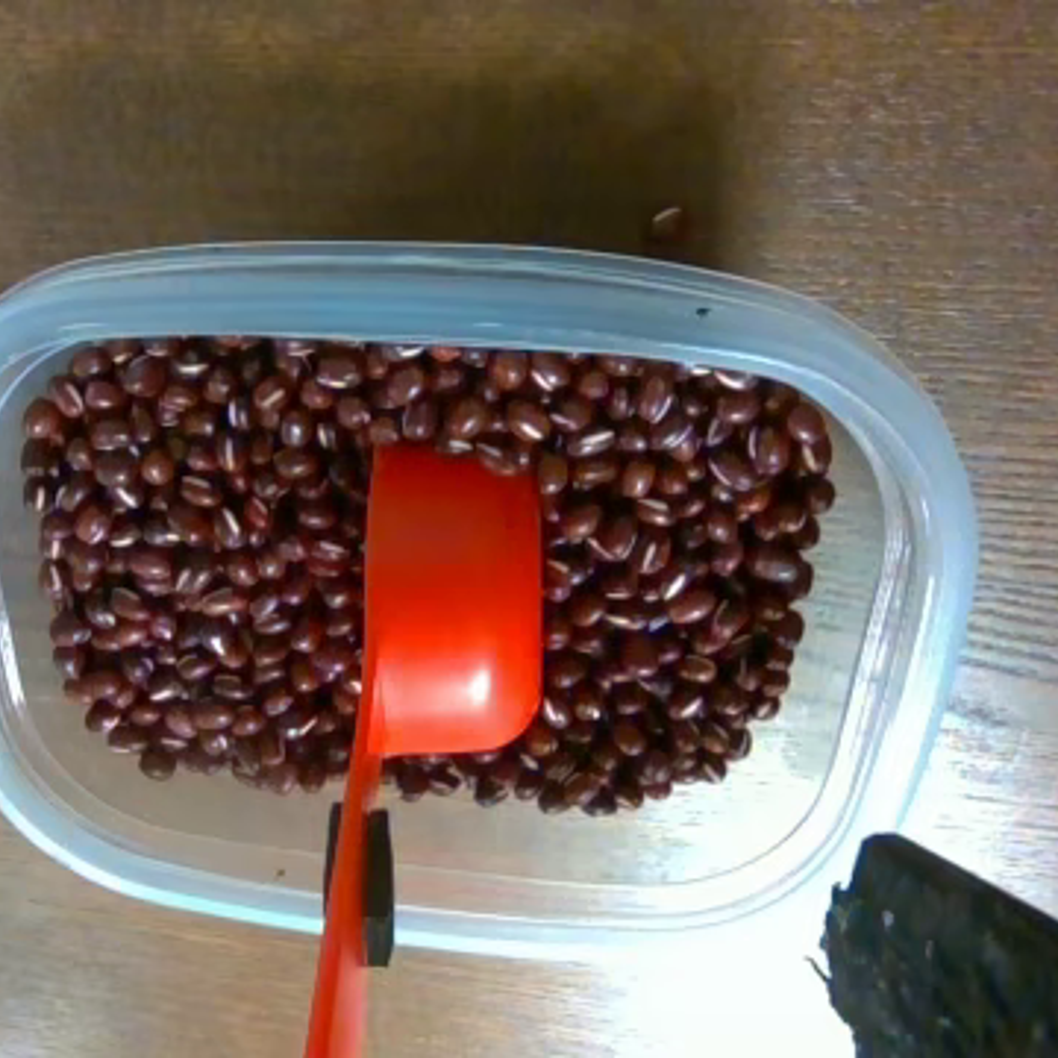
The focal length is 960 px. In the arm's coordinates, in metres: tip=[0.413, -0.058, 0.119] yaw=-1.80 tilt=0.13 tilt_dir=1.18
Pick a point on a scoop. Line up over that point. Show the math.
Scoop: at (451, 533)
Spot straight below the gripper: (447, 594)
Offset right in the picture ≈ 0.000 m
Offset up in the picture ≈ 0.008 m
Picture right, in the arm's axes = (cos(yaw), sin(yaw)) = (cos(-1.80), sin(-1.80)) = (-0.227, -0.974)
Picture up, in the arm's axes = (-sin(yaw), cos(yaw)) = (0.974, -0.227)
Move = offset right × picture right + offset up × picture up = 0.000 × (-0.227, -0.974) + 0.008 × (0.974, -0.227) = (0.008, -0.002) m
Target = tip + move = (0.413, -0.058) + (0.008, -0.002) = (0.421, -0.060) m
Distance to move = √(0.008² + (-0.002)²) = 0.008 m
Lined up before the move (within 0.02 m)? 0.008 < 0.02, so yes
